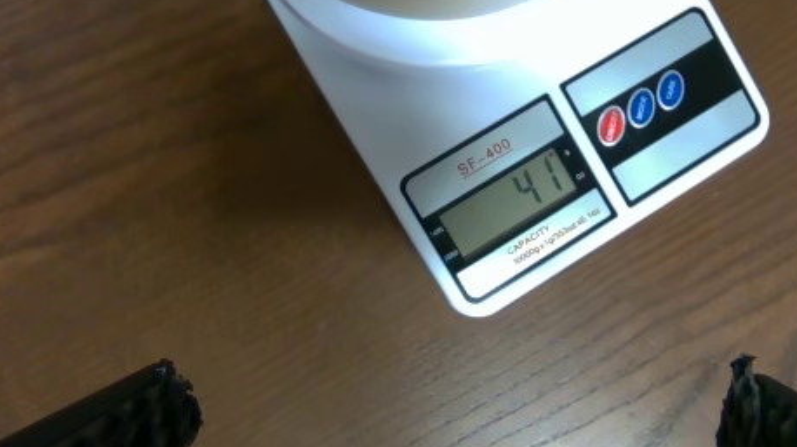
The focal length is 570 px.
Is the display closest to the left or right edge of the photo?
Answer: Right
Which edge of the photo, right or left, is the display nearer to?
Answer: Right
